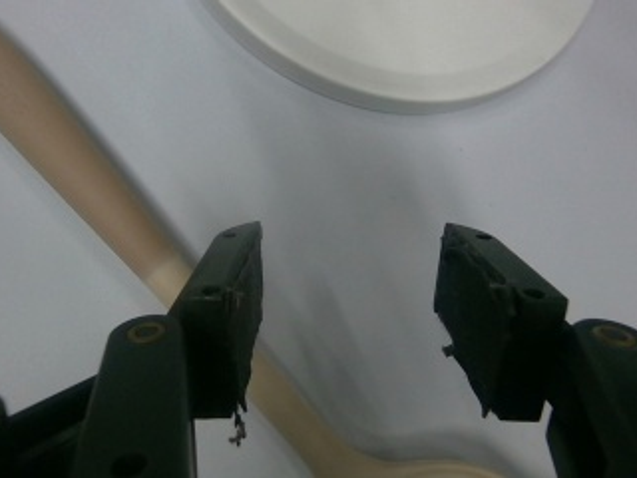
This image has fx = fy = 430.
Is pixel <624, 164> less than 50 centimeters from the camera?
Yes.
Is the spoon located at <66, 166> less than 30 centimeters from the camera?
Yes.
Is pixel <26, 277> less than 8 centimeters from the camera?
No.
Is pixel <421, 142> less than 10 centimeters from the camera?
No.
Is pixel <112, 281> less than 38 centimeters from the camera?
Yes.
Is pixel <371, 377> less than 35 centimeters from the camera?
Yes.
